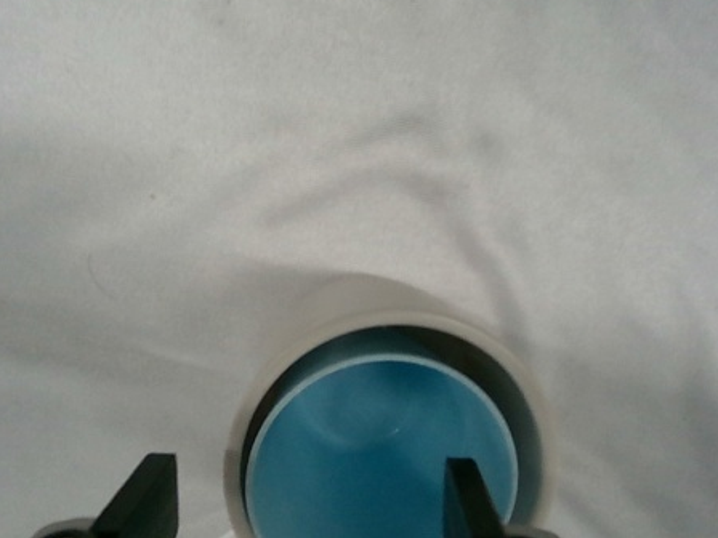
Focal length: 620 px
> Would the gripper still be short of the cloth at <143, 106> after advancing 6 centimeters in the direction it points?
Yes
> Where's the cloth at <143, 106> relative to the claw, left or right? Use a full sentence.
To center on the cloth at <143, 106>, the arm must translate left.
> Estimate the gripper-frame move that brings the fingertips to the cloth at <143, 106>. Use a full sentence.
Move the gripper 6.8 centimeters left, 11.6 centimeters up and 8.0 centimeters forward.
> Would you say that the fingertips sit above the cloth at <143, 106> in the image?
No.
